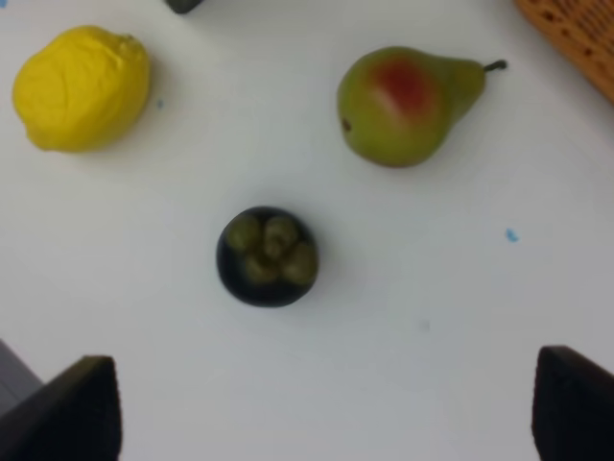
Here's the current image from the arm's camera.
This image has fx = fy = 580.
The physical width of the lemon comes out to 8.3 centimetres.
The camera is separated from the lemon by 32.5 centimetres.
